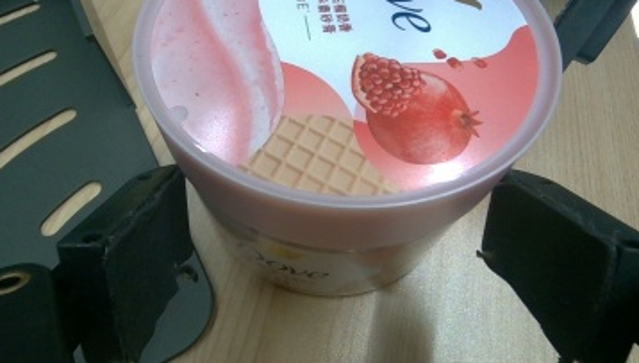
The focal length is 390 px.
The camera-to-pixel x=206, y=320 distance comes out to 124 millimeters.
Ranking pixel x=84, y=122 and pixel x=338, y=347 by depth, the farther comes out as pixel x=84, y=122.
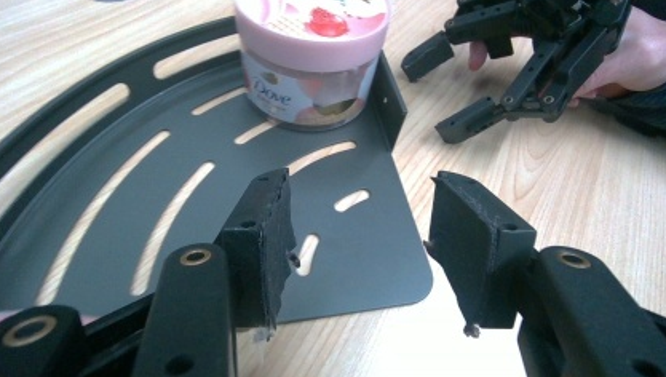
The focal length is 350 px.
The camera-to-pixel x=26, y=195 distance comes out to 180 millimeters.
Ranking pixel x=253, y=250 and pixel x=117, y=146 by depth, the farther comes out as pixel x=117, y=146.
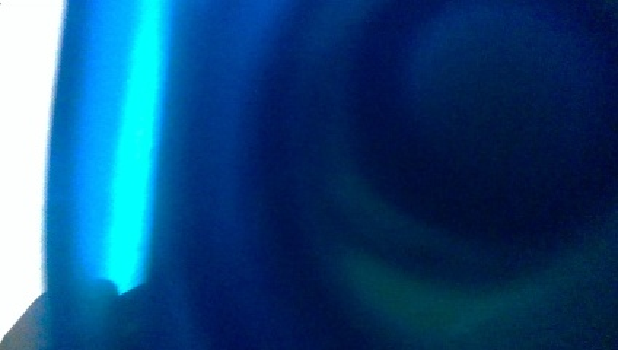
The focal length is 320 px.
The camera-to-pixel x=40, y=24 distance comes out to 258 millimeters.
